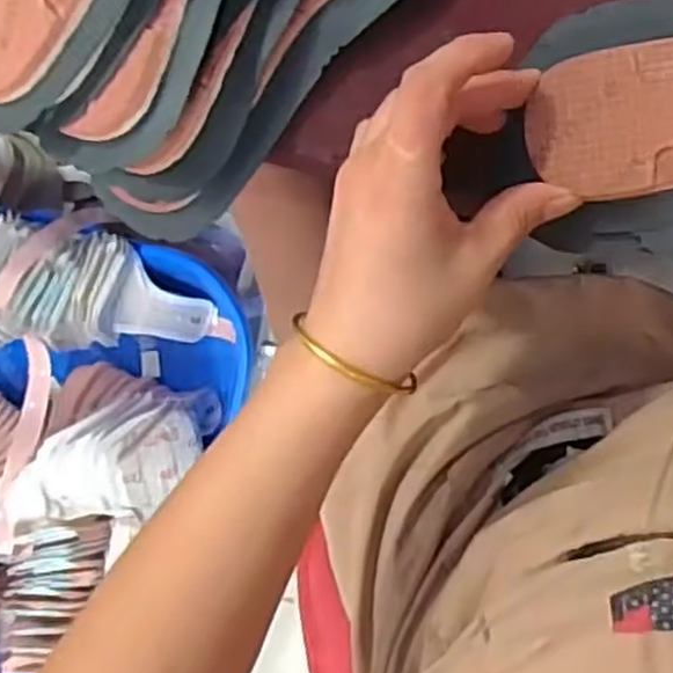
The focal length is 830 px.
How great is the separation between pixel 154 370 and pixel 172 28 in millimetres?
889

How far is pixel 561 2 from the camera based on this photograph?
1.095 ft

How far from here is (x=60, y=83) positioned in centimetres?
34.1

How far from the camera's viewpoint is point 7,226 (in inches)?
37.81

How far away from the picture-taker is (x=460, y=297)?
12.43 inches

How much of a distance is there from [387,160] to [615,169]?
0.10 m

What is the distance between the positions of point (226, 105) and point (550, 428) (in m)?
0.23

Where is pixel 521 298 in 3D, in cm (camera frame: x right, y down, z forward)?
(11.1, -2.4, 48.2)

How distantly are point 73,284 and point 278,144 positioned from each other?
1.941 feet

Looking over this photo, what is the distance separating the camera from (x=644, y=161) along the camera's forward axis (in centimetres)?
31.5

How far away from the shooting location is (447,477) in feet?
1.47

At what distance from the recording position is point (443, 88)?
28.3cm

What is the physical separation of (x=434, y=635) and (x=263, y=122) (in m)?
0.24

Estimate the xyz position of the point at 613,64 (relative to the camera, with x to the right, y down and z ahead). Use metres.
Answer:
(0.113, -0.111, 0.314)

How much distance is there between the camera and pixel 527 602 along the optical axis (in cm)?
33.6

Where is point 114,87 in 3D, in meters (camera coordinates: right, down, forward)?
(-0.088, -0.102, 0.339)

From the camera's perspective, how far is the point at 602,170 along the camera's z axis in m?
0.32

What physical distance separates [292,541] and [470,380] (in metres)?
0.17
